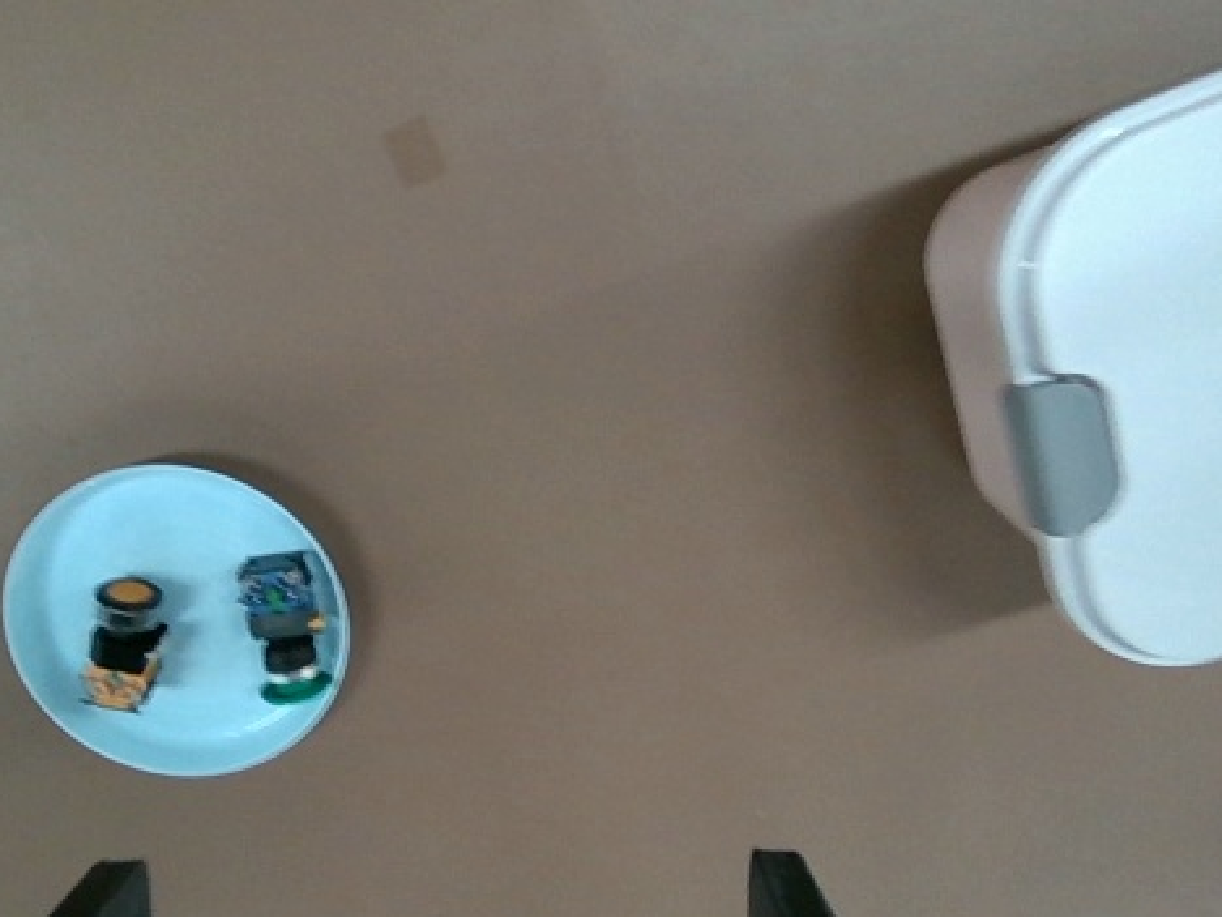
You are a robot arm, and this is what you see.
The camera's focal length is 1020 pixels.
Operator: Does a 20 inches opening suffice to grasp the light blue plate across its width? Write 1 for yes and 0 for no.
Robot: 1
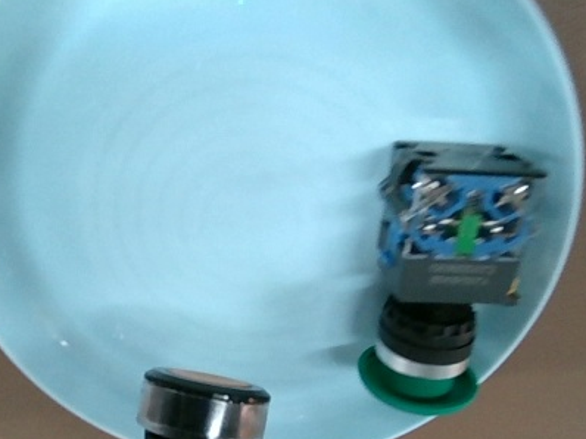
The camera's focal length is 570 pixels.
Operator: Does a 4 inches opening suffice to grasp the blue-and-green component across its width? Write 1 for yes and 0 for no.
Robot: 1
